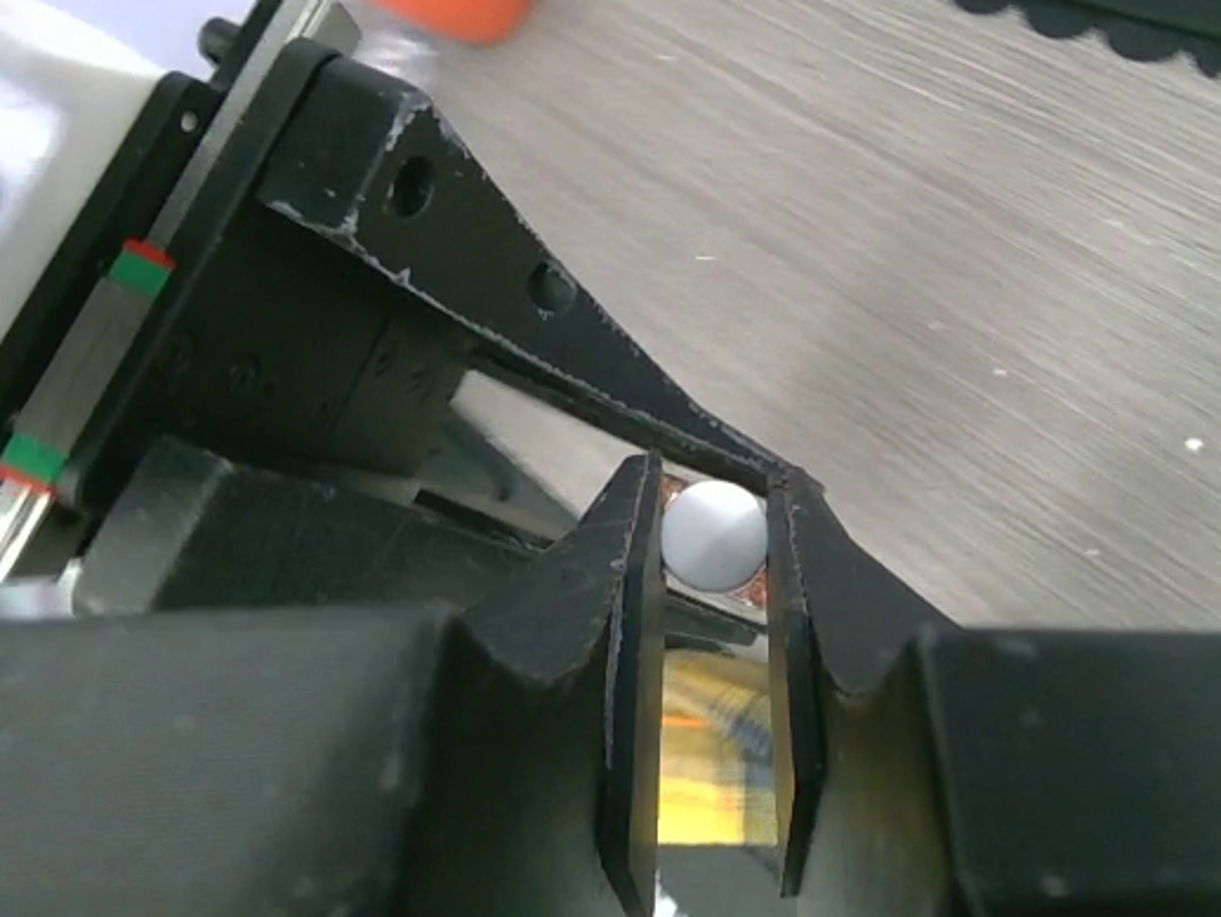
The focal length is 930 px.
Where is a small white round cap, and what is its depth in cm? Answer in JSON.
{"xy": [715, 533], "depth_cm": 12.7}
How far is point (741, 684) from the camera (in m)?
0.381
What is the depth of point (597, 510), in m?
0.118
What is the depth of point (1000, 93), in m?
0.409
